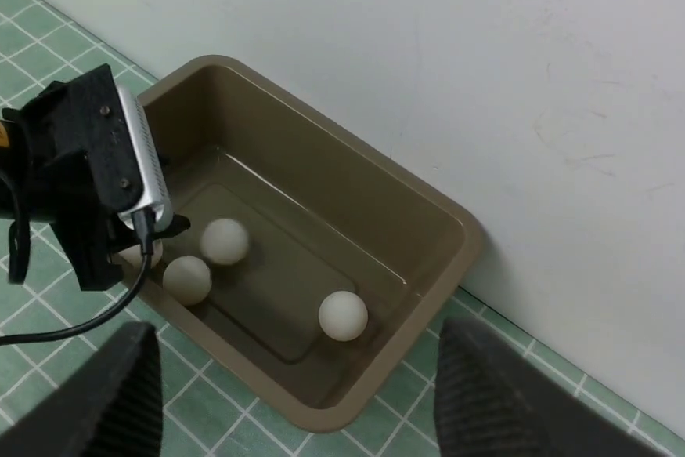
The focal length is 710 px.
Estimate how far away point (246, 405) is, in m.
0.55
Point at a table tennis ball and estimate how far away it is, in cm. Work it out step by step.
Position in the image: (344, 309)
Endpoints: (325, 298), (360, 333)
Size in pixels = sqrt((360 - 325)^2 + (333 - 298)^2) = 49 px
Physical size: about 3.9 cm
Distance = focal length * physical size / size in pixels = 710 * 3.9 / 49 = 56.5 cm
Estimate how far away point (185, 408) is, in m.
0.54
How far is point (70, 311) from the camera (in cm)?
57.9
